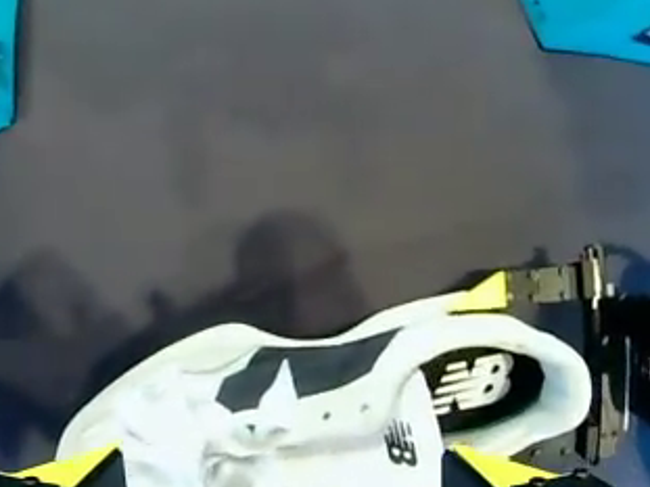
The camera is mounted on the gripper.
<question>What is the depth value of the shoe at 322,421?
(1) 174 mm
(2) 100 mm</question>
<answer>1</answer>
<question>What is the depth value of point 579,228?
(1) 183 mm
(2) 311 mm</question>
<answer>2</answer>
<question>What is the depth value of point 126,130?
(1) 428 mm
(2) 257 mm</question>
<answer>2</answer>
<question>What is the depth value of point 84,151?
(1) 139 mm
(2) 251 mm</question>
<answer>2</answer>
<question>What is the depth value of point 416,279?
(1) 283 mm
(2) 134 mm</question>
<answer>1</answer>
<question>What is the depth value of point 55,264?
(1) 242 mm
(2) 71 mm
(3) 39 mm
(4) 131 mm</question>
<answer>1</answer>
